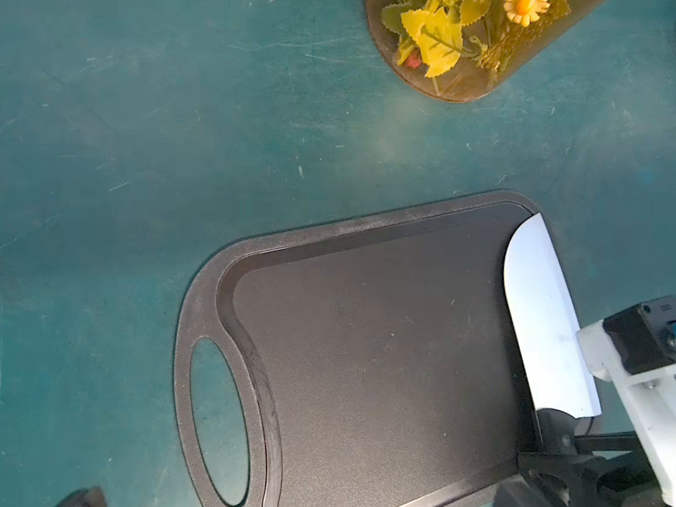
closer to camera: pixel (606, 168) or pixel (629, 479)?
pixel (629, 479)
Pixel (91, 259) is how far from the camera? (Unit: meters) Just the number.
0.233
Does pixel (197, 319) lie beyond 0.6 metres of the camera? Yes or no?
no
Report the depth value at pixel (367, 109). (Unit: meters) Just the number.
0.312
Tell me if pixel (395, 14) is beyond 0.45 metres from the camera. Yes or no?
no
